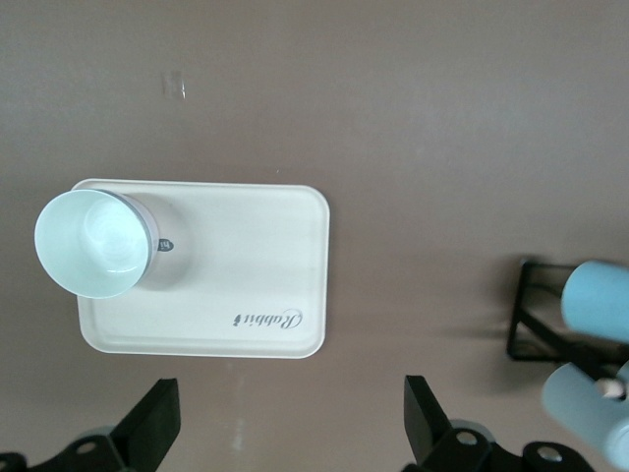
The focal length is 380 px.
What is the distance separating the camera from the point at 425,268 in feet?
1.56

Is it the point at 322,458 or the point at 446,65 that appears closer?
the point at 446,65

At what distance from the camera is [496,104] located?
0.43 metres

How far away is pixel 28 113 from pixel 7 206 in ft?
0.38

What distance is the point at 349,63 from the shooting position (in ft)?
1.38

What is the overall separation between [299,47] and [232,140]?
0.411ft

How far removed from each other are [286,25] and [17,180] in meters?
0.36

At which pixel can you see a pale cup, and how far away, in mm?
[93,244], 442 mm

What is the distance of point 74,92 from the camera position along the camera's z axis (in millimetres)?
423

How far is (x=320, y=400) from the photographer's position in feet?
1.69

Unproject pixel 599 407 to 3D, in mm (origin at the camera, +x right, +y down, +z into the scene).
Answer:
(266, 158, 357)

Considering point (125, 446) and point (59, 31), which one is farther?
point (59, 31)

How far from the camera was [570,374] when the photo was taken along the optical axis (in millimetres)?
400

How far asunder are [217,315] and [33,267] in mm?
234

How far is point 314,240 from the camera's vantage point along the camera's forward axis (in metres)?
0.46

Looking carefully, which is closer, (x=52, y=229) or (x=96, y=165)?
(x=52, y=229)

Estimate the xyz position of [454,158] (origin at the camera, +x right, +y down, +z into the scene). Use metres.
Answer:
(0.160, -0.095, 0.445)

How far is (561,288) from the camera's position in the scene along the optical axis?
0.48 metres
